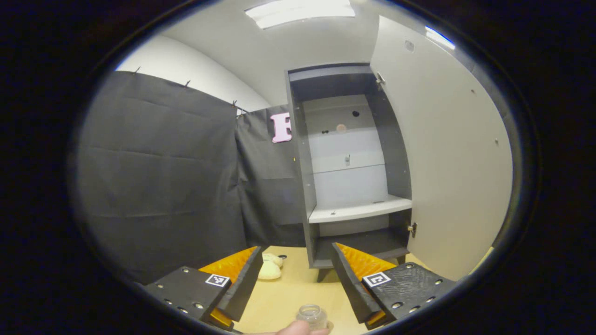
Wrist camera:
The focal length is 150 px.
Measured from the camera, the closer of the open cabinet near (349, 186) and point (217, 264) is point (217, 264).
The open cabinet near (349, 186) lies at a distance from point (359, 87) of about 620 millimeters.
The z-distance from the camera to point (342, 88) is 668 millimeters.
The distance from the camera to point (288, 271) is 589 millimeters.
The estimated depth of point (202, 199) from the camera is 919 millimeters.
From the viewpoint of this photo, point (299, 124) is 563 millimeters away.
